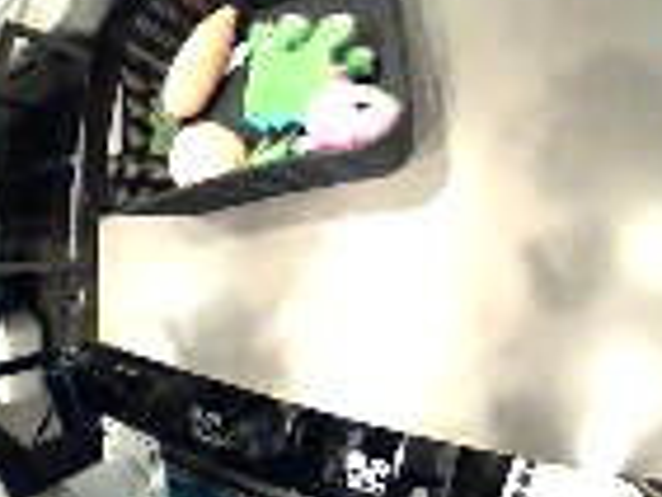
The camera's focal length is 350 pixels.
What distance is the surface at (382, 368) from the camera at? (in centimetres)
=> About 38.2 centimetres.
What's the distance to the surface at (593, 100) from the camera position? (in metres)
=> About 0.311 metres.
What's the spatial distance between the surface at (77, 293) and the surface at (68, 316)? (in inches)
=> About 7.1 inches.
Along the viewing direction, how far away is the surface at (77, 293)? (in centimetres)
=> About 161.6 centimetres.
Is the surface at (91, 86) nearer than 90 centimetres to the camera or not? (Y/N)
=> Y.
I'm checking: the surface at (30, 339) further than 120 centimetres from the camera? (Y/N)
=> Y.
